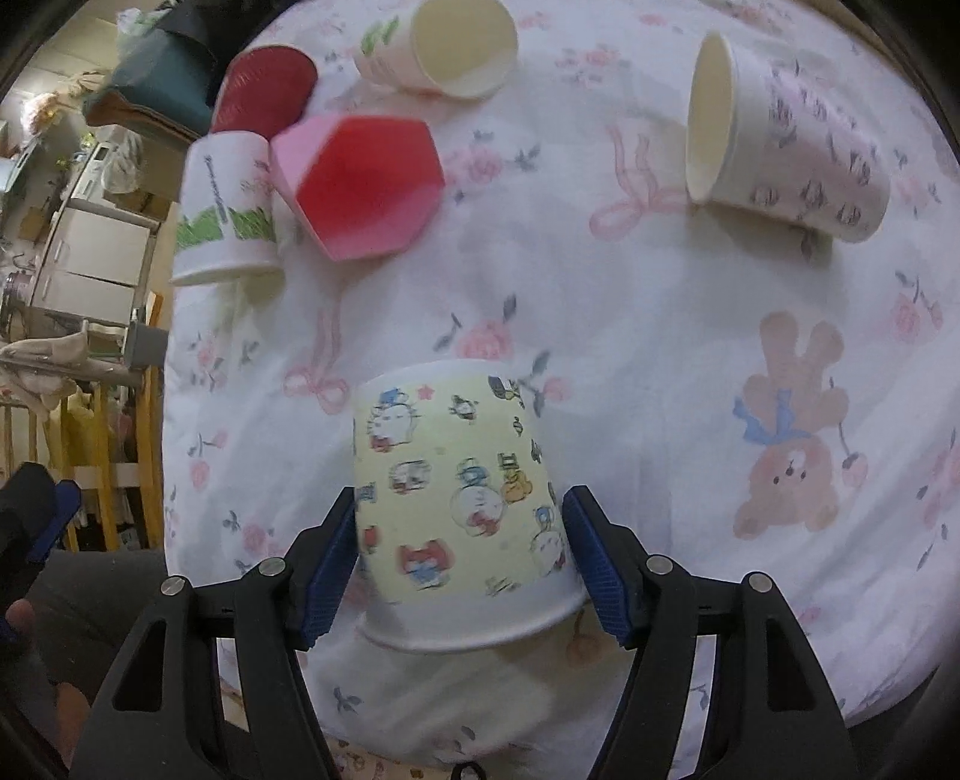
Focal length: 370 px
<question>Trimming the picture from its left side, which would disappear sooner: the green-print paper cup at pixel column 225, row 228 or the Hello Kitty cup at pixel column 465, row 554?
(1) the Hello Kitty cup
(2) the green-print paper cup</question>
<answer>2</answer>
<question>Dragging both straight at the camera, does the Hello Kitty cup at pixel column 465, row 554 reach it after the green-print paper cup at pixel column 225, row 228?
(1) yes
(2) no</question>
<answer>2</answer>
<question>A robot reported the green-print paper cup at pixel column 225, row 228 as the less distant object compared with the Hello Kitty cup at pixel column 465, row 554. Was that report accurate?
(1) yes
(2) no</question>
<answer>2</answer>
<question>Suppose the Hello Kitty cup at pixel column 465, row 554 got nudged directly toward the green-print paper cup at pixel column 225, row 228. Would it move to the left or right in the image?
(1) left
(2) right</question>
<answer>1</answer>
